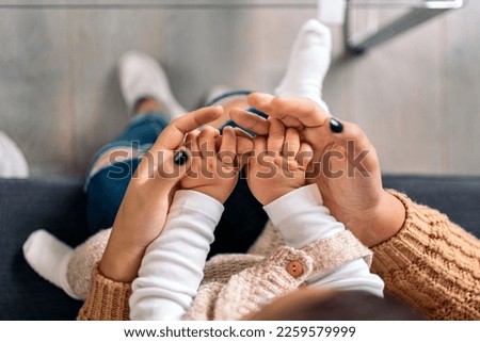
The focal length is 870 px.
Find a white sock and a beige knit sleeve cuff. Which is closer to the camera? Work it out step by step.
White sock: at (307, 63), depth ≈ 110.2 cm
Beige knit sleeve cuff: at (410, 235), depth ≈ 87.7 cm
Depths: 87.7 < 110.2
Closer: beige knit sleeve cuff
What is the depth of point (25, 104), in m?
1.232
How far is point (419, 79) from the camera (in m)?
1.299
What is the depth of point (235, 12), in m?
1.263
